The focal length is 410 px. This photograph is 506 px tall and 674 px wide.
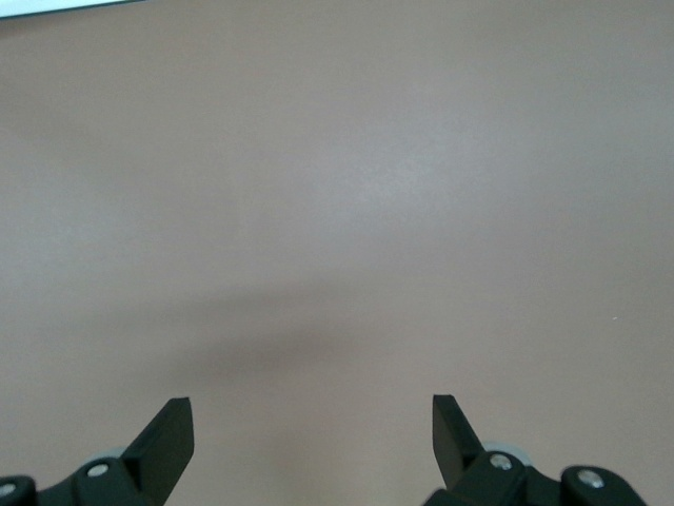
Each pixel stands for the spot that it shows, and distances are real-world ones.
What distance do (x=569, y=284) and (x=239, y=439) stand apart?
1.904ft

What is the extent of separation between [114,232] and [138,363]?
0.693 feet

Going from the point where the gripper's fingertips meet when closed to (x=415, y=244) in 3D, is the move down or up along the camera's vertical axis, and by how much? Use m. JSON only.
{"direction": "up", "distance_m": 0.076}

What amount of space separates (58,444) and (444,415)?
2.492 ft

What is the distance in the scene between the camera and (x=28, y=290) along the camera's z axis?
0.64 meters

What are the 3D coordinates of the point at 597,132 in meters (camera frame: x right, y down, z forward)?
(0.395, -0.187, 0.618)

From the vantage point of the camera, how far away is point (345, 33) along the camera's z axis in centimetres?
61.6

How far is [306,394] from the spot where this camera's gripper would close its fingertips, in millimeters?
519

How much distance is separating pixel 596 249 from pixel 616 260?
0.04m

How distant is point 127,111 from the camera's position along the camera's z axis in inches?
24.61

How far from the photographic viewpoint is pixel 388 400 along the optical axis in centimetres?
65.3

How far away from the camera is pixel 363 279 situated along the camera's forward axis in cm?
64.3

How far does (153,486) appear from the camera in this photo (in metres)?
0.12

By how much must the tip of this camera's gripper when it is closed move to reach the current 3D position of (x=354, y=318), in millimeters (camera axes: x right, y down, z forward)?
(34, 42, 483)

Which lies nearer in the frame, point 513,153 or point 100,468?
point 100,468

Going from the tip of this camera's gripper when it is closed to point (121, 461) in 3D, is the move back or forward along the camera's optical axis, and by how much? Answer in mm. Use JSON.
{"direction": "back", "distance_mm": 49}

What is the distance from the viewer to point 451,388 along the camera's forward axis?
650 mm

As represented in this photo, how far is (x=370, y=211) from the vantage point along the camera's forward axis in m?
0.64

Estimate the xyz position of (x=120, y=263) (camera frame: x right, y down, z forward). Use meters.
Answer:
(-0.345, 0.013, 0.638)

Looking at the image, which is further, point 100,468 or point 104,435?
point 104,435

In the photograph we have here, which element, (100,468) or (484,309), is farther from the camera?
(484,309)

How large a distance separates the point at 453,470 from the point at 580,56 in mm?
692

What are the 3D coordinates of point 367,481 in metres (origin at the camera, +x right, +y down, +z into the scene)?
(0.045, 0.370, 0.661)

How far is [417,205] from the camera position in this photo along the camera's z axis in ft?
2.10

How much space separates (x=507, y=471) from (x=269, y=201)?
57.9cm
